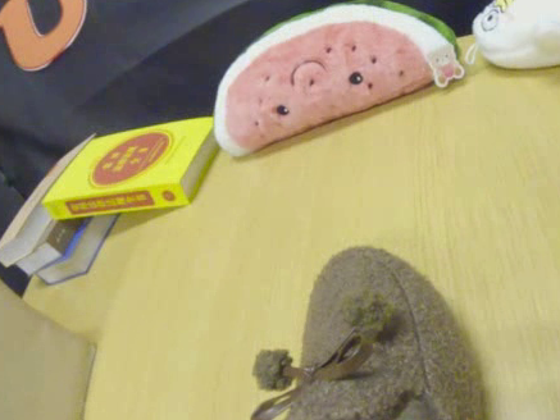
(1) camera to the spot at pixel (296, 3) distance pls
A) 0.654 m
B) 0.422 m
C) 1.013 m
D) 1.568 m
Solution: A
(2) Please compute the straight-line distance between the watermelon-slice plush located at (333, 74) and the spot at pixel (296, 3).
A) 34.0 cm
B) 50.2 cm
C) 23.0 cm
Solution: A
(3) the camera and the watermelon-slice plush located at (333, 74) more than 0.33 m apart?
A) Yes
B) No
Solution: A
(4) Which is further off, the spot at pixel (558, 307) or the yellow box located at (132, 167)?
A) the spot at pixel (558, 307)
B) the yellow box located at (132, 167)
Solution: B
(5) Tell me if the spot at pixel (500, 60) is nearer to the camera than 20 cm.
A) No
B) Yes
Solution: A
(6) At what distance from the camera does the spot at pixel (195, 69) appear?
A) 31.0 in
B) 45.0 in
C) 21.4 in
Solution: A
